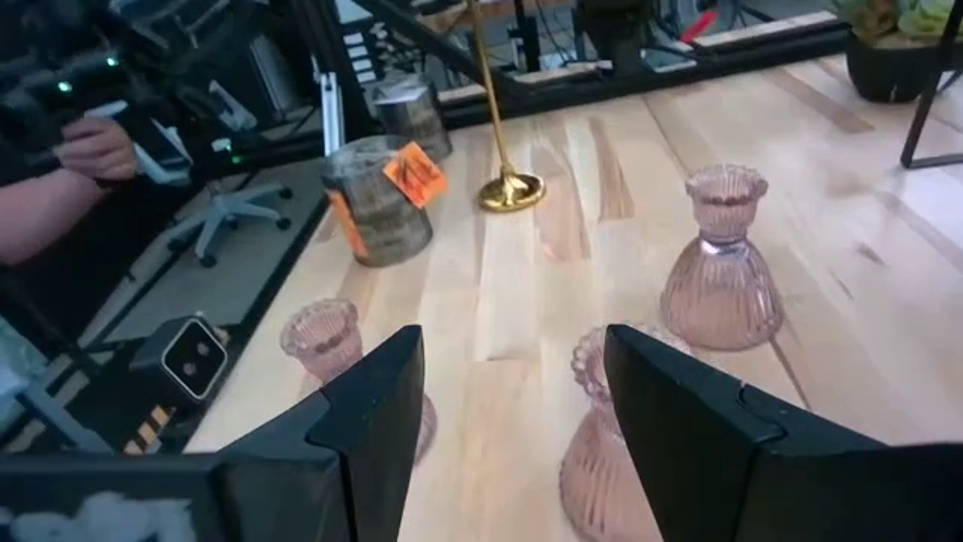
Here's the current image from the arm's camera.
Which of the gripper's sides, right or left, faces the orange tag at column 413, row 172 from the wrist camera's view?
Left
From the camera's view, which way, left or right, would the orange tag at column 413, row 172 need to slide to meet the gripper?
Right
